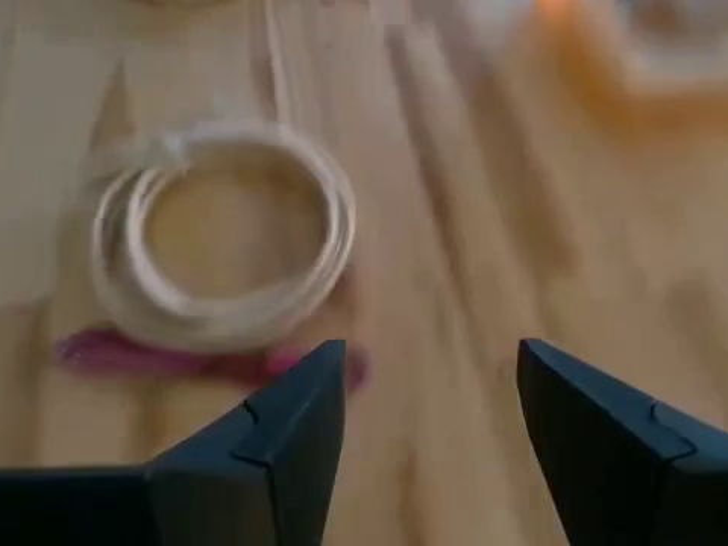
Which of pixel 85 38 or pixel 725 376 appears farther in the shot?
pixel 85 38

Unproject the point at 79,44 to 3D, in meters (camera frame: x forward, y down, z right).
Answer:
(0.377, -0.171, -0.212)

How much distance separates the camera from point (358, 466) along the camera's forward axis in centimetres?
25.0

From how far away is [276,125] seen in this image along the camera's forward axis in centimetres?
35.0

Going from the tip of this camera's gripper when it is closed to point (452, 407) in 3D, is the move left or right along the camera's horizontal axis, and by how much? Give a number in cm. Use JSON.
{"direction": "right", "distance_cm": 3.1}

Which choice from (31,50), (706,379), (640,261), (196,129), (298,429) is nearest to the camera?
(298,429)

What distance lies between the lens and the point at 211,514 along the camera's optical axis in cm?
4.4

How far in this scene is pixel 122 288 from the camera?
0.946 ft

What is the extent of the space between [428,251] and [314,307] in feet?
0.263

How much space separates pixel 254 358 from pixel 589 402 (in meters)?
0.222

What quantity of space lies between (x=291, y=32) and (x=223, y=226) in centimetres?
18.8

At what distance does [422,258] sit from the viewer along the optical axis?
1.004 ft

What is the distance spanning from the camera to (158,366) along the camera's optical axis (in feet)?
0.863

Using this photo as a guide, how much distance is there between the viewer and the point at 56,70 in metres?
0.363

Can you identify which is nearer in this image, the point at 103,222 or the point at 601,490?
the point at 601,490

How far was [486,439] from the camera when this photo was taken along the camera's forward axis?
258 mm

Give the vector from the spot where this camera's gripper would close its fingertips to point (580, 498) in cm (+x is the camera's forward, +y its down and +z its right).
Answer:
(-3.2, 1.7, 1.7)

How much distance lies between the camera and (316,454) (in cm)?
7.8

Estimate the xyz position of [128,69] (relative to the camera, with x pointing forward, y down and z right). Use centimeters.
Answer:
(36.8, -14.9, -17.2)

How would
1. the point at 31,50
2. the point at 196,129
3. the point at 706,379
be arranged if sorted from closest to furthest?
the point at 706,379 < the point at 196,129 < the point at 31,50

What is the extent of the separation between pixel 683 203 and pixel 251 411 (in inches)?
14.57

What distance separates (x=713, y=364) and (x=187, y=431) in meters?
0.305

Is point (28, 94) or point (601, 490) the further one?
point (28, 94)

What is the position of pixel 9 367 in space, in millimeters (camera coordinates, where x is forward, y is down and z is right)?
(264, 49, -184)

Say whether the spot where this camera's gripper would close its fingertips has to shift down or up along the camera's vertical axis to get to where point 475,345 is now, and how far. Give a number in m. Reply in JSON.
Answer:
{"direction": "down", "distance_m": 0.023}

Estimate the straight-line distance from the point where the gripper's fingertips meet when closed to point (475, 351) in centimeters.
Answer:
18.0

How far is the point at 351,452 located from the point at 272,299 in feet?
0.316
